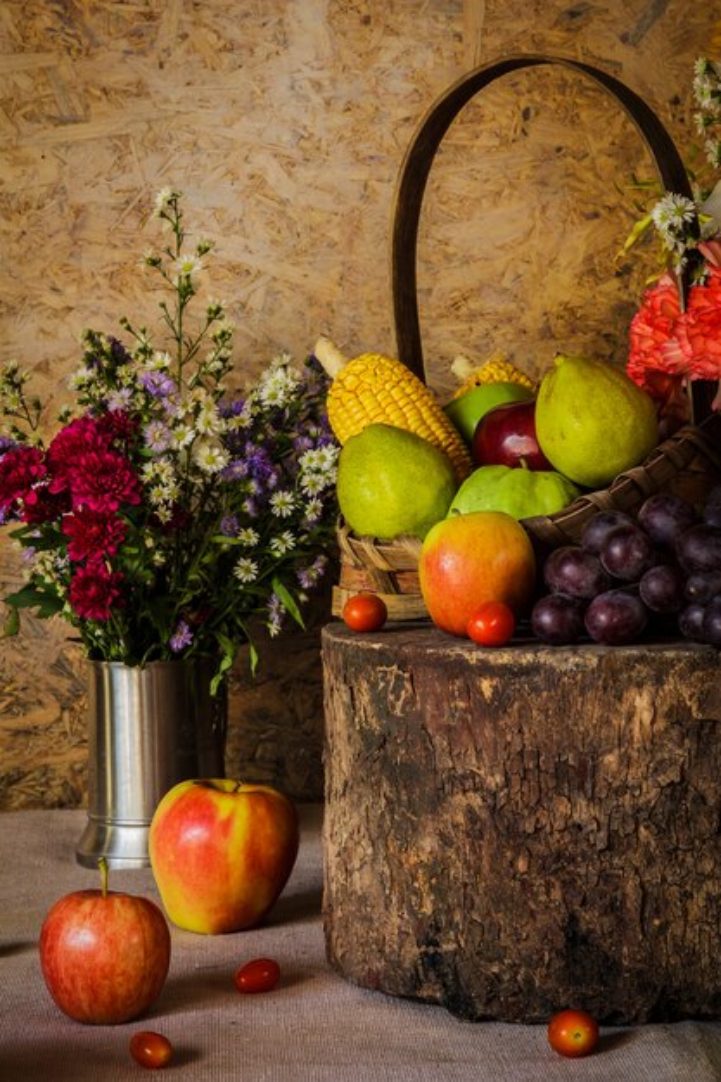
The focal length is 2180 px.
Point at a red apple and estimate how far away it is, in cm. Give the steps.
Location: (222, 852)
Edge pixels: (189, 930), (251, 785)
Size in pixels = sqrt((251 - 189)^2 + (930 - 785)^2) = 158 px
True size: about 9.2 cm
Distance from the camera = focal length * true size / size in pixels = 2180 * 9.2 / 158 = 126.9 cm
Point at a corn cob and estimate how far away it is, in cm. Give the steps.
Location: (386, 401)
Edge pixels: (315, 355), (472, 464)
Size in pixels = sqrt((472 - 315)^2 + (464 - 355)^2) = 191 px
True size: about 11.8 cm
Distance from the camera = focal length * true size / size in pixels = 2180 * 11.8 / 191 = 134.7 cm
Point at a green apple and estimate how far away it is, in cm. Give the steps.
Location: (483, 405)
Edge pixels: (450, 419), (528, 388)
Size in pixels = sqrt((528 - 450)^2 + (419 - 388)^2) = 84 px
True size: about 5.2 cm
Distance from the camera = focal length * true size / size in pixels = 2180 * 5.2 / 84 = 135.0 cm
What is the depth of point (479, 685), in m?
1.150
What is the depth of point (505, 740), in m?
1.149
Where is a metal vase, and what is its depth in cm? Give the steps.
Location: (146, 749)
Edge pixels: (95, 866), (182, 661)
Size in pixels = sqrt((182 - 95)^2 + (866 - 661)^2) = 223 px
True size: about 14.5 cm
Distance from the camera = focal length * true size / size in pixels = 2180 * 14.5 / 223 = 141.7 cm
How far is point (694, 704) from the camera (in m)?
1.133
